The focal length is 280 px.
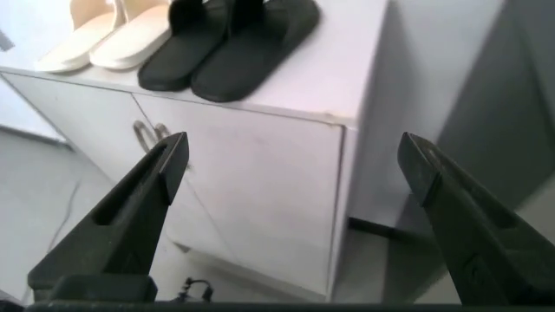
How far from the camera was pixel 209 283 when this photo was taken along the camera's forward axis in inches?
36.49

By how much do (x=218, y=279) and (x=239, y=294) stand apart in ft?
0.280

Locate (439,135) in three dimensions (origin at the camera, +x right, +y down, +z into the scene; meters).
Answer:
(0.347, -0.042, 0.599)

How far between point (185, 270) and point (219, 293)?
148 millimetres

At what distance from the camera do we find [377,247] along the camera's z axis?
3.115 feet

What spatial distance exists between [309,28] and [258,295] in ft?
2.667

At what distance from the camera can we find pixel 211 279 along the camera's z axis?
937mm

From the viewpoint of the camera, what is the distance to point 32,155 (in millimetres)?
1338

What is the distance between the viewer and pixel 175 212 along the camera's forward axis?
2.131 ft

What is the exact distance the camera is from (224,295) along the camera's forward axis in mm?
905

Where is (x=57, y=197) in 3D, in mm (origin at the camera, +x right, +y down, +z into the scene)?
(-933, 179, 1197)

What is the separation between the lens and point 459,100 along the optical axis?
51.5 cm

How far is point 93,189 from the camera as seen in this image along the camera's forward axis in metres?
1.186

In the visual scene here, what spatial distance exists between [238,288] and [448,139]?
74.8cm

